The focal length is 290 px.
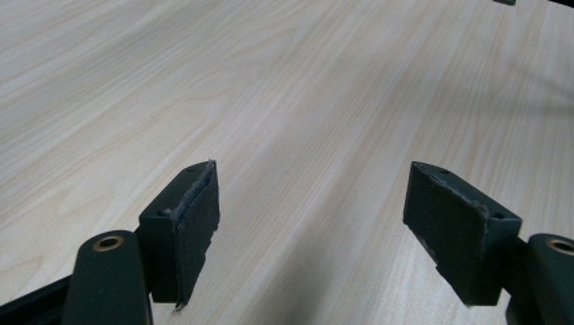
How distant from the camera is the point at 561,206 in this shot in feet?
0.567

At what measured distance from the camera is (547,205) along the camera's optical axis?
17.3 centimetres

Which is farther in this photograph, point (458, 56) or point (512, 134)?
point (458, 56)

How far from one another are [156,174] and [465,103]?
0.221 meters

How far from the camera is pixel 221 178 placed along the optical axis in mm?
170

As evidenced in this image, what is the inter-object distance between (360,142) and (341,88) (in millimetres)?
51

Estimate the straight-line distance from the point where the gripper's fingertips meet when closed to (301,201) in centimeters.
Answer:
5.5

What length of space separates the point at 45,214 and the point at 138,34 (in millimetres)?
163

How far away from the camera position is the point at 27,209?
0.153m

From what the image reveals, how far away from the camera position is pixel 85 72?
0.702ft

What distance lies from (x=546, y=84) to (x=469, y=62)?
0.201 feet

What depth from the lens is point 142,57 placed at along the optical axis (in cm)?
22.7

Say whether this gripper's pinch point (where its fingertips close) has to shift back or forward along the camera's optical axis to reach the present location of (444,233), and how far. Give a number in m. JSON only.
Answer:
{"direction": "back", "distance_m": 0.032}

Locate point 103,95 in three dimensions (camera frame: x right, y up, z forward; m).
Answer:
(-0.126, 0.046, 0.202)

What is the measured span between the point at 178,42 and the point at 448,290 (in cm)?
25.2

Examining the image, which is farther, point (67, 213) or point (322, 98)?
point (322, 98)

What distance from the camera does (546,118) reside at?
215 mm

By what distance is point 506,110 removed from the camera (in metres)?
0.217

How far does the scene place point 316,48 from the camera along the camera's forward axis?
0.807 ft

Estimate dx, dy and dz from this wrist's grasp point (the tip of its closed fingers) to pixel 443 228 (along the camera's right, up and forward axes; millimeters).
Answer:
(33, -12, -32)

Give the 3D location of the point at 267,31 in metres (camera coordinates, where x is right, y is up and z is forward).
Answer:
(-0.016, 0.114, 0.255)

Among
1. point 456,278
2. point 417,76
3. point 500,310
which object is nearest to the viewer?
point 456,278

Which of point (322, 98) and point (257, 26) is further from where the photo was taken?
point (257, 26)

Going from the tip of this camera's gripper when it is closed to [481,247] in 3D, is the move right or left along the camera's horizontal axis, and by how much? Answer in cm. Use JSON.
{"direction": "right", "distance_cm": 3.5}

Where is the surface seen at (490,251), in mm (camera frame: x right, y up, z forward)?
(48, -21, 68)

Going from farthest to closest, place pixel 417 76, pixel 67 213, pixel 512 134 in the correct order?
pixel 417 76, pixel 512 134, pixel 67 213

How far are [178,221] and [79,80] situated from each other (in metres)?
0.200
